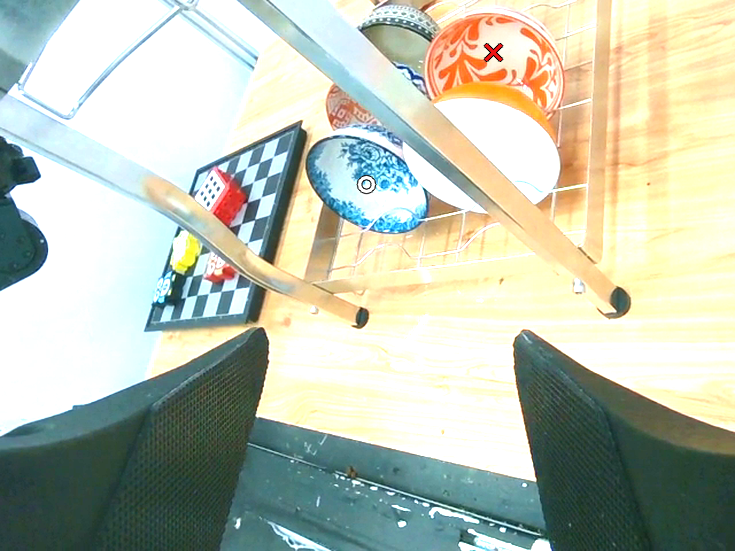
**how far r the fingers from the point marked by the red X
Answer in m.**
Roughly 0.353 m.

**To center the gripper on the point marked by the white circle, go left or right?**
Left!

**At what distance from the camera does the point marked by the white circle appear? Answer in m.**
I'd say 0.495 m.

